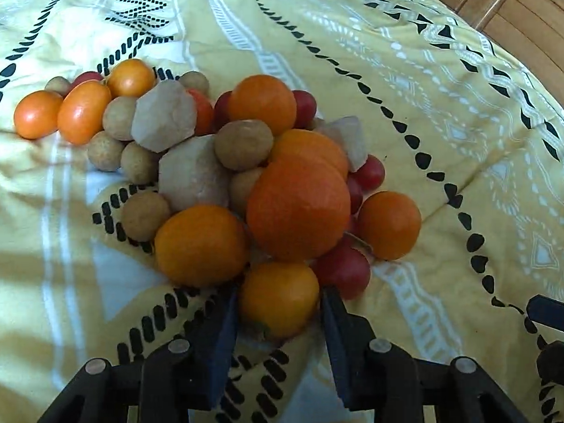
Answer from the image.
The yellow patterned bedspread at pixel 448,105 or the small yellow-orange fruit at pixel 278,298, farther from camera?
Farther: the yellow patterned bedspread
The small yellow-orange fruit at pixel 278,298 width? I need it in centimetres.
I'd say 3.0 centimetres.
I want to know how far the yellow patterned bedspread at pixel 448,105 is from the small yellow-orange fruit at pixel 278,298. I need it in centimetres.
Looks like 33.5 centimetres.
